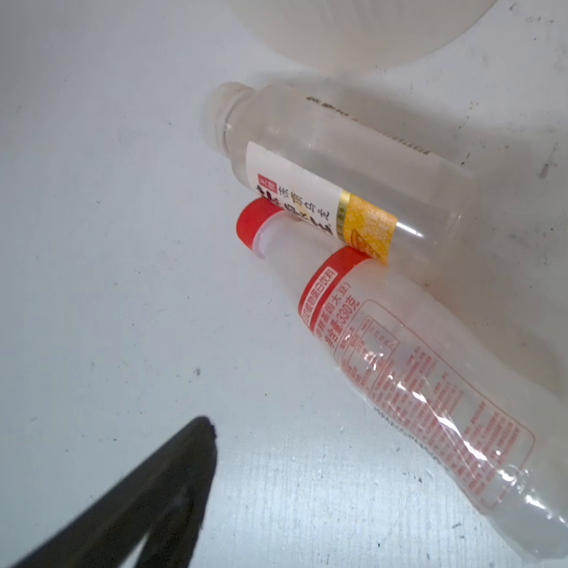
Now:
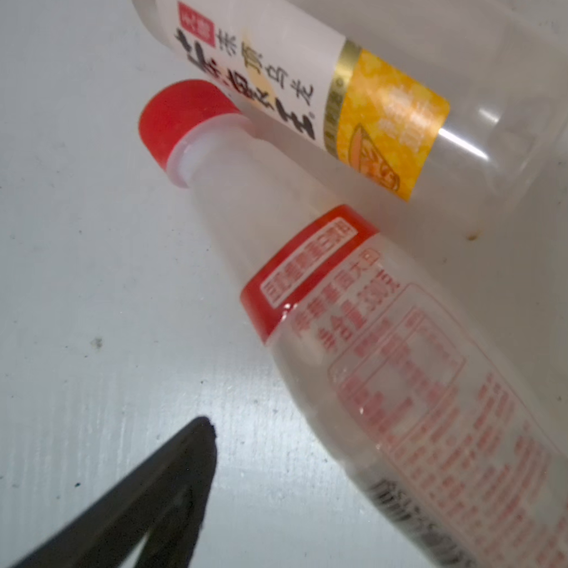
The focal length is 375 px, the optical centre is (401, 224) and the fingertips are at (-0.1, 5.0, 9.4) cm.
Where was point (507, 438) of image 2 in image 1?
[428, 385]
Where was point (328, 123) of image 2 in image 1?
[338, 228]
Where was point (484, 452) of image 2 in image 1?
[413, 393]
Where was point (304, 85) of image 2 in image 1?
[324, 211]
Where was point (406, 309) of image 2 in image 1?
[362, 318]
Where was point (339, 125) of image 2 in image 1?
[344, 229]
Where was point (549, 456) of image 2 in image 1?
[462, 392]
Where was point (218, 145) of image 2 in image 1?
[278, 229]
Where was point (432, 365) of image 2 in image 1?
[377, 347]
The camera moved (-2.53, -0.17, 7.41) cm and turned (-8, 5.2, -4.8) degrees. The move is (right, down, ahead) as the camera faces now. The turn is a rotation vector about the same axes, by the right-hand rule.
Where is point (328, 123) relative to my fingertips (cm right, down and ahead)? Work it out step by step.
Match in image 1: (338, 228)
Lens distortion: small, but non-square pixels can throw off triangulation
Depth by eye ≈ 9.8 cm
Right of the camera = (x - centre x) · depth / focal length = (328 - 401) · 9.8 / 375 = -1.9 cm
Down from the camera = (y - centre y) · depth / focal length = (123 - 224) · 9.8 / 375 = -2.6 cm
Offset = (right, down, depth) - fingertips = (-1.9, -2.6, 9.8) - (-0.1, 5.0, 9.4) = (-1.8, -7.6, 0.4) cm
If I closed now, would that point be between the fingertips? no
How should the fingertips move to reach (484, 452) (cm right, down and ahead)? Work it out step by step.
Match in image 1: (413, 393)
Lens distortion: small
With the camera's turn undone = (413, 393) rotated by (8, -5.2, 4.8) degrees = (368, 333)
Disparity in y = 333 - 452 = -119 px
Pixels from centre = 333 - 224 = 109 px
Depth = (focal length · move down - pixels from centre · move ahead) / disparity = (375 · (-0.17) - 109 · 7.41) / (-119) = (-63.75 - 807.69) / (-119) = -871.44 / (-119) = 7.3 cm
Right of the camera ≈ 1.6 cm
Down from the camera ≈ 4.2 cm
Offset = (right, down, depth) - fingertips = (1.6, 4.2, 7.3) - (-0.1, 5.0, 9.4) = (1.7, -0.8, -2.1) cm
If I closed now, would that point be between the fingertips? maybe
